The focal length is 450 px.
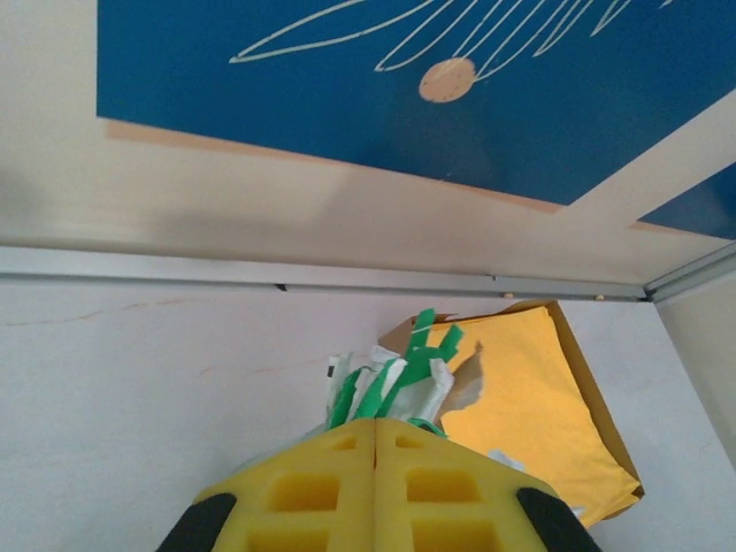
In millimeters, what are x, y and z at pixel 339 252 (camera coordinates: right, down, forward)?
(-29, -23, 454)

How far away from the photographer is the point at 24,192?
29.5cm

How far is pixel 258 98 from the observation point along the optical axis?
0.27 m

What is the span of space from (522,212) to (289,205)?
0.777 ft

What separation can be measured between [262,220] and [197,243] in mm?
62

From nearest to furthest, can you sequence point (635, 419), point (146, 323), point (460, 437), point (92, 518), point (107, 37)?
point (107, 37)
point (92, 518)
point (146, 323)
point (460, 437)
point (635, 419)

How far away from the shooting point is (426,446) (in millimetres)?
78

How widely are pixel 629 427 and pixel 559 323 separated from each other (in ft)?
0.60

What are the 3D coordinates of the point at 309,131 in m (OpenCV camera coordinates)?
(-0.039, -0.094, 0.297)

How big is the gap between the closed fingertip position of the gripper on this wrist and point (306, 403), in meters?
0.29

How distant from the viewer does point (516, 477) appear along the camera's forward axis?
0.07 metres

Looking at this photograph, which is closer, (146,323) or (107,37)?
(107,37)

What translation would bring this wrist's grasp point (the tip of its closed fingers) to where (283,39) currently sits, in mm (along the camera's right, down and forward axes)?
(-46, -158, 141)

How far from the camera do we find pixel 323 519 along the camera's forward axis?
0.06 meters

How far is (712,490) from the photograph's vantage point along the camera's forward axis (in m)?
0.57

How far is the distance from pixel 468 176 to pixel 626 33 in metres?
0.14

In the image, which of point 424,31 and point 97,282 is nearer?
point 424,31

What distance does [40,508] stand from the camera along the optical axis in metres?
0.26

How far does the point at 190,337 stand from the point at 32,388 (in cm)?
10.3

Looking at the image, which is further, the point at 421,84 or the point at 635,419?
the point at 635,419

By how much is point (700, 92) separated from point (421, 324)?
12.43 inches

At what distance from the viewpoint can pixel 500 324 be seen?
45.3 centimetres

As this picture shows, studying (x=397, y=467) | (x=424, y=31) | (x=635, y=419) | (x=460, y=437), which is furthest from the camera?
(x=635, y=419)

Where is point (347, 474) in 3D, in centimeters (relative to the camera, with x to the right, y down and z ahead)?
(-0.3, 3.1, 6.9)

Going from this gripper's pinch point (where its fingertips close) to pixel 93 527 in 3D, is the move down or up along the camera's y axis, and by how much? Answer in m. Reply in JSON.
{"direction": "down", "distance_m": 0.118}

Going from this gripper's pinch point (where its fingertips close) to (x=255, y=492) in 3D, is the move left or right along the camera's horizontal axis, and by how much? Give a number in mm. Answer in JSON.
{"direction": "left", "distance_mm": 18}

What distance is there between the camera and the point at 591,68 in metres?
0.29
